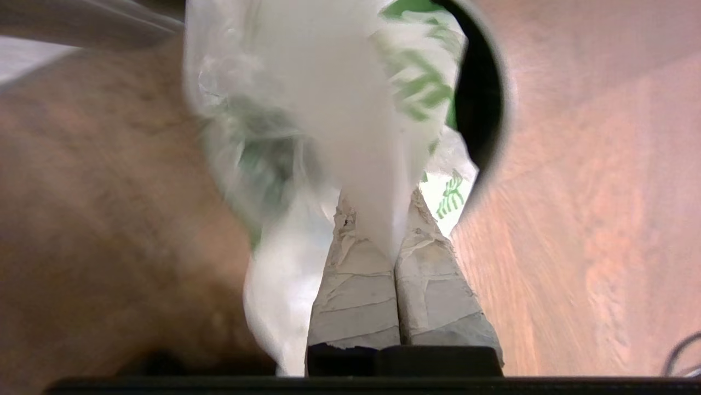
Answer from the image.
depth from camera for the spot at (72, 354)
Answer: approximately 59.8 centimetres
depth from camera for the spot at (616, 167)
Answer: approximately 63.3 centimetres
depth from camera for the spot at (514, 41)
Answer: approximately 53.8 centimetres
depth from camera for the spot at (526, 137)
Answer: approximately 59.7 centimetres
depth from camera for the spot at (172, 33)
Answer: approximately 45.5 centimetres
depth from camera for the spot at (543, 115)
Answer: approximately 59.3 centimetres
